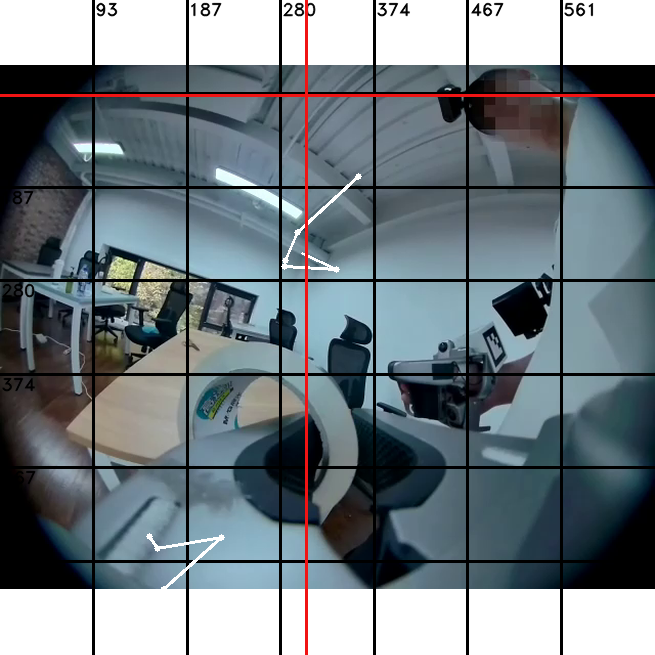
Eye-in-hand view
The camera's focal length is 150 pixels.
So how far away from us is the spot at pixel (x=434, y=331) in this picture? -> about 1.07 m
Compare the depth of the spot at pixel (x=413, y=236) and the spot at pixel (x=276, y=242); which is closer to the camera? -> the spot at pixel (x=413, y=236)
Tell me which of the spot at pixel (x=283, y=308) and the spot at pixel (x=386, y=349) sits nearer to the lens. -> the spot at pixel (x=386, y=349)
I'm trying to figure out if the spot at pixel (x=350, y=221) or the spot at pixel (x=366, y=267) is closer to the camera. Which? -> the spot at pixel (x=366, y=267)
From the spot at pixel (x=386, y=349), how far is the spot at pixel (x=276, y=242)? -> about 3.00 m
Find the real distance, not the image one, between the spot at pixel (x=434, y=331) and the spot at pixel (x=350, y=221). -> about 2.15 m
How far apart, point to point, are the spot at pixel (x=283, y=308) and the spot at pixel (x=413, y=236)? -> about 2.64 m
